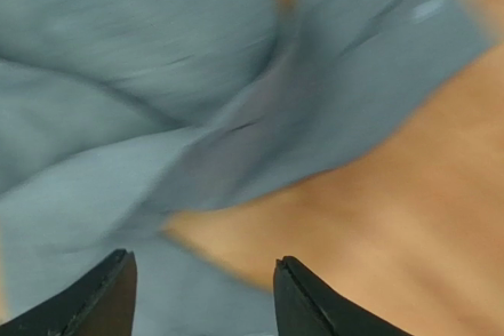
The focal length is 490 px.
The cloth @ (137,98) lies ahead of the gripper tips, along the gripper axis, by 0.178 metres.
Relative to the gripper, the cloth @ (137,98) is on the left.
